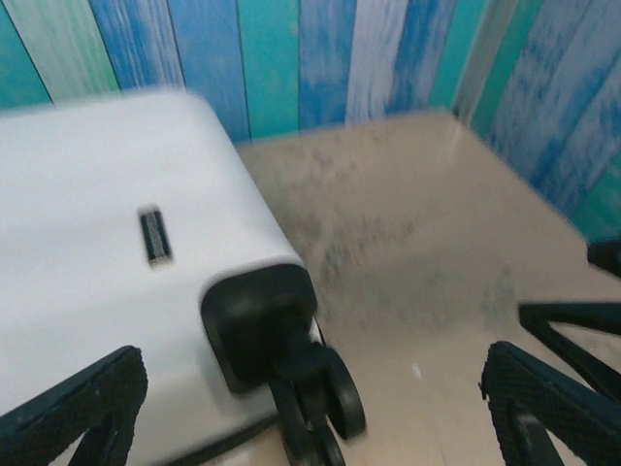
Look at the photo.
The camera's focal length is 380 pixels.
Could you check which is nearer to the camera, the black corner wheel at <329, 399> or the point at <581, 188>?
black corner wheel at <329, 399>
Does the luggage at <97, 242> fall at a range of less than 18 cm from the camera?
No.
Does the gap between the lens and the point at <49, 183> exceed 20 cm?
Yes.
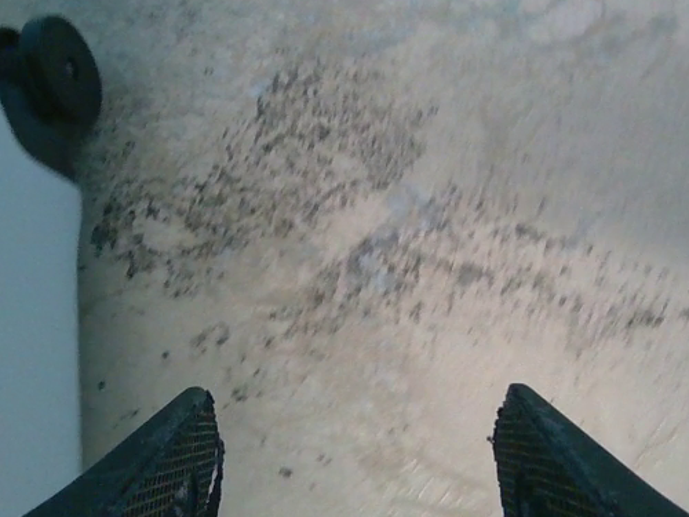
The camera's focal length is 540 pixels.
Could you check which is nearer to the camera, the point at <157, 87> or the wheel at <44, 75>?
wheel at <44, 75>
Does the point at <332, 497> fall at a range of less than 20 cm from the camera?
No.
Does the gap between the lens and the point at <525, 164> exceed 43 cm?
No.
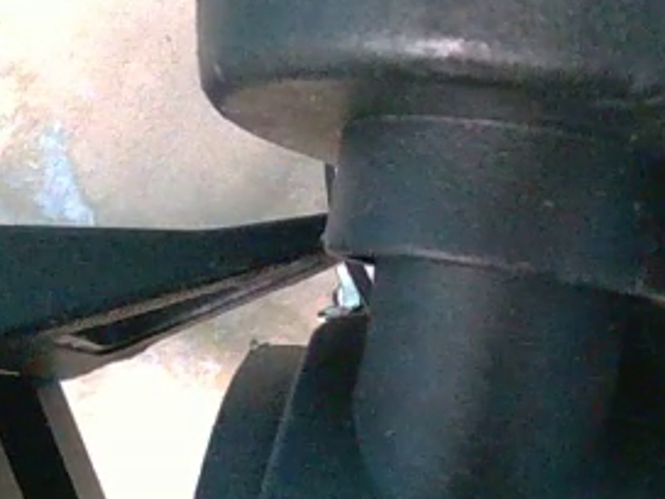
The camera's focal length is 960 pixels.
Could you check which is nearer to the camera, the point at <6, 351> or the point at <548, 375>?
point at <548, 375>
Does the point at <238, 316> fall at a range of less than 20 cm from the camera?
No.
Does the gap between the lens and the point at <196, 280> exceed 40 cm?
No.
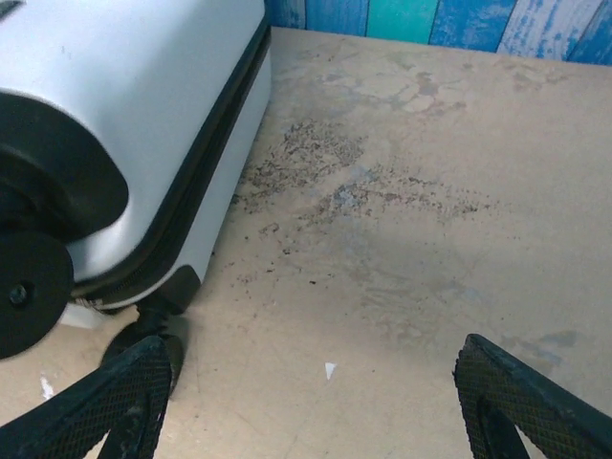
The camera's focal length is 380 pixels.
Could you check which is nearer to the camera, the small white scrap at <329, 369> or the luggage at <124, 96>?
luggage
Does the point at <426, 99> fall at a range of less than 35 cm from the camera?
No.
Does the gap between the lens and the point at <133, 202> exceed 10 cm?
Yes.
